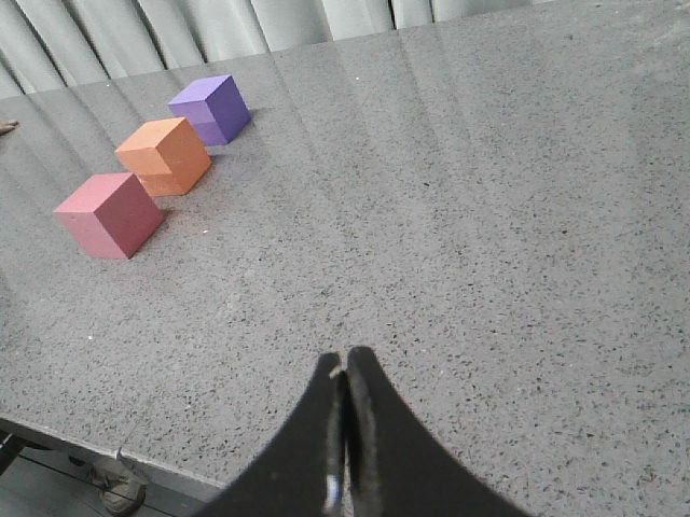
Between point (424, 455) and point (395, 168), the lens is nearest to point (424, 455).
Measured in 3D, the distance from point (378, 246) to point (424, 455) is 323mm.
Point (668, 316) sits 270mm from the camera.
With point (437, 470) set to zero depth, point (378, 246) sits at 325mm.
Of point (287, 198) and point (399, 79), the one in front from the camera's view is point (287, 198).
